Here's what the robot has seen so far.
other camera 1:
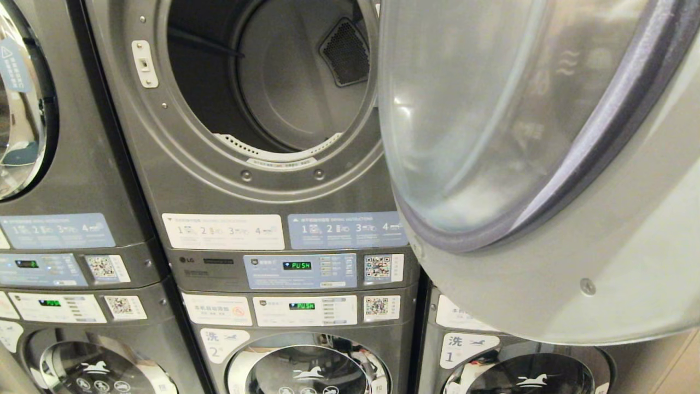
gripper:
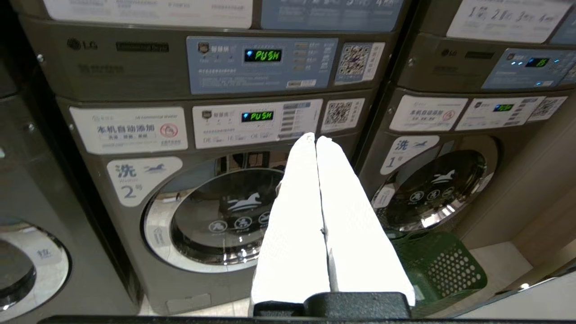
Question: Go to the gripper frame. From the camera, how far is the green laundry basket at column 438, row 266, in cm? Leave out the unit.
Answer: 137.8

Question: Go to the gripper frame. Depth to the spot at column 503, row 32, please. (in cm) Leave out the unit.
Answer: 65.9

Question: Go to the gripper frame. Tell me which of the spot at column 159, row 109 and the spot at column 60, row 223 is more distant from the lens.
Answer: spot at column 60, row 223

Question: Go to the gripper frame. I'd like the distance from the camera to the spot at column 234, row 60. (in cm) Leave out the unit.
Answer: 53.2

